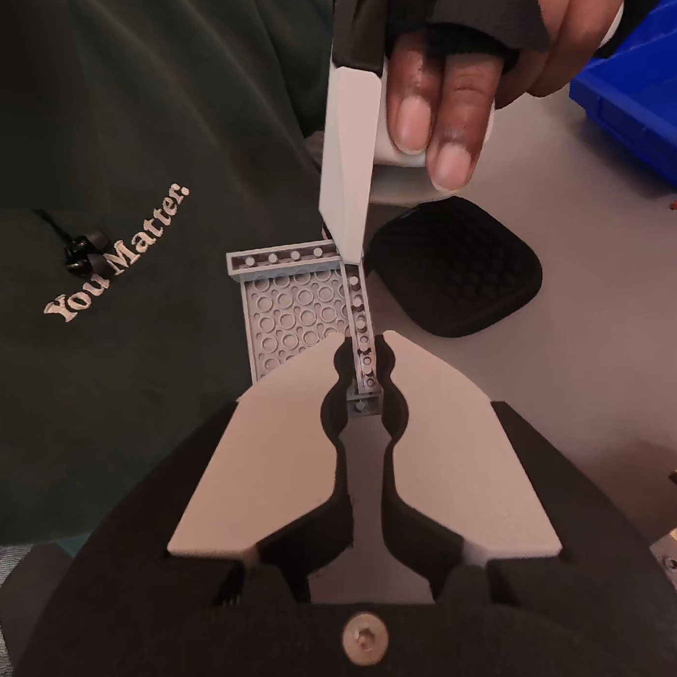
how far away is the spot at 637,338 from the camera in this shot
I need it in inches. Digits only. 11.3
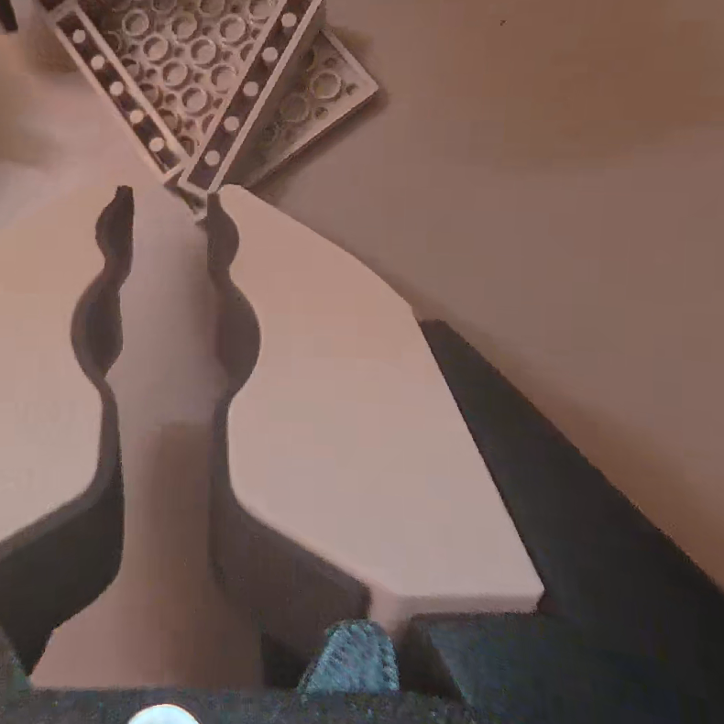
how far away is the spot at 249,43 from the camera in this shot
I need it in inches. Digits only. 6.0
